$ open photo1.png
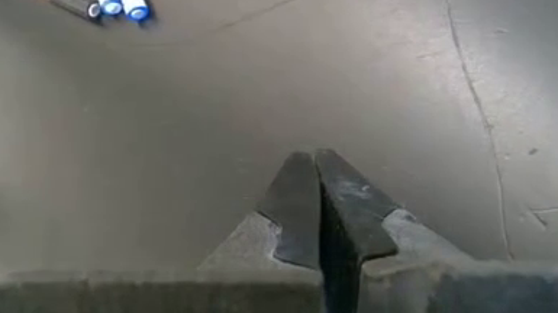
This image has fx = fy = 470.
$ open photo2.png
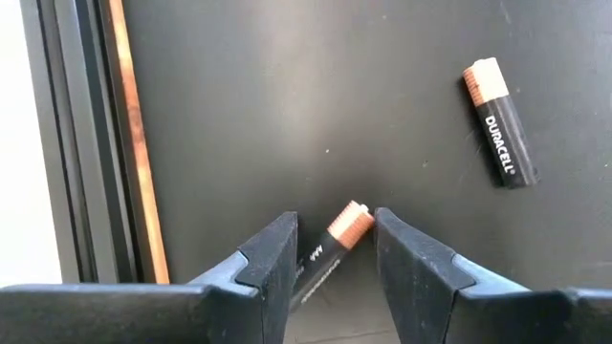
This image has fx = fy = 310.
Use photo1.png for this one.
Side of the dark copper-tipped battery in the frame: left.
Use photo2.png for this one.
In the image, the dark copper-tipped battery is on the right.
